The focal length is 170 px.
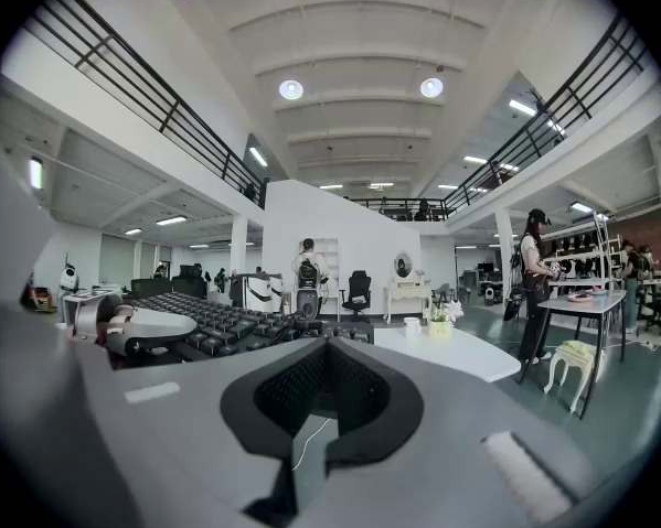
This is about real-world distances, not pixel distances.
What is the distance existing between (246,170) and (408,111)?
17.510 feet

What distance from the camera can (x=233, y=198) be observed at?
297.5 centimetres

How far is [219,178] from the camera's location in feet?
8.228

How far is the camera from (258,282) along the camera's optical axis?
276.8cm

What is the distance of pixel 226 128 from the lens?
2636 mm

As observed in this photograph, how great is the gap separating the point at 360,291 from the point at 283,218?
2.621 metres

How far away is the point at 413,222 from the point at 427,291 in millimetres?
2601

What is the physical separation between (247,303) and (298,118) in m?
5.899

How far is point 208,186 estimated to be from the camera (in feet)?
7.562

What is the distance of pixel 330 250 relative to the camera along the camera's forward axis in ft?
12.697

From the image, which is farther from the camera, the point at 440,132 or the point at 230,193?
the point at 440,132

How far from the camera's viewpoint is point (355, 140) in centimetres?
528.6

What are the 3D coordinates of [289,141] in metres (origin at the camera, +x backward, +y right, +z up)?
(-5.280, -1.531, 4.609)

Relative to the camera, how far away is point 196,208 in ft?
10.462

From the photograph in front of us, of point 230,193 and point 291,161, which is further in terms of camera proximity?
point 291,161

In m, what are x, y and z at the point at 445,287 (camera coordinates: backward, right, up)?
(-3.316, 2.573, -0.538)

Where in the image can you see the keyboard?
(211, 323)
